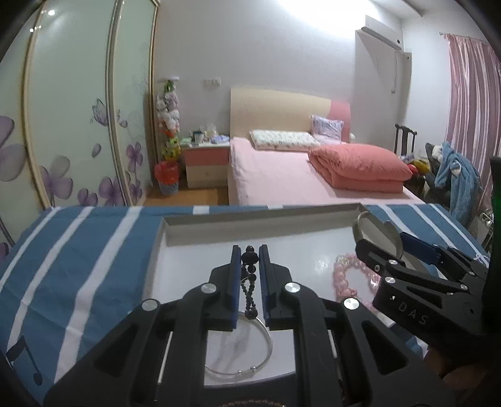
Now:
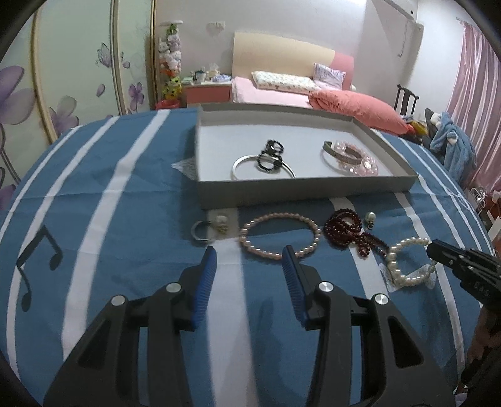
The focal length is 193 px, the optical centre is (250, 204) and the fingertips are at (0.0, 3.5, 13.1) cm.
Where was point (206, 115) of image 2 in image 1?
[172, 230]
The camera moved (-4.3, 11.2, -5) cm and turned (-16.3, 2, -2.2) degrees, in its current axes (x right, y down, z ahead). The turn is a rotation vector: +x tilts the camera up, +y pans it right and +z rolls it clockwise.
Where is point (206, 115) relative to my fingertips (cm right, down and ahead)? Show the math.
In image 1: (172, 230)
Lens distortion: too large to triangulate
Estimated depth ≈ 29.3 cm
Right of the camera ≈ -7.4 cm
Down from the camera ≈ -15.0 cm
From the fingertips = (right, down, depth) − fingertips = (-7.4, -15.0, 29.3) − (0.0, 3.5, 13.1) = (-7.4, -18.5, 16.2) cm
Would closing now pinch that exact spot? no
